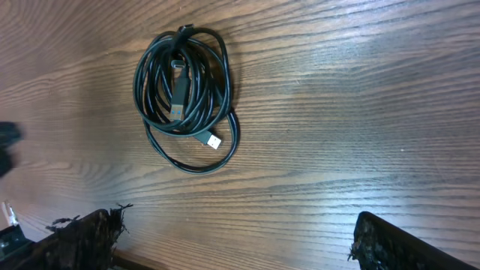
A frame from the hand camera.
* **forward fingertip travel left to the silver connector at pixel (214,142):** 6.5 inches
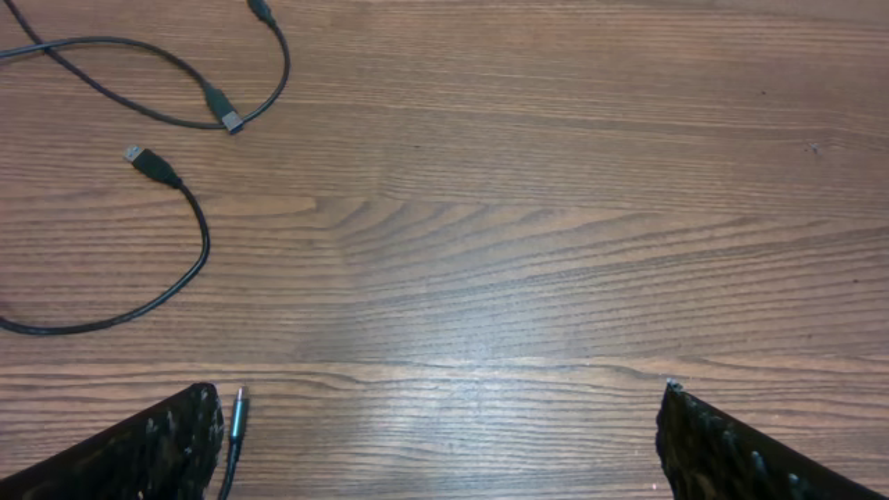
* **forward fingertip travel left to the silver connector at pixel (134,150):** 10.2 inches
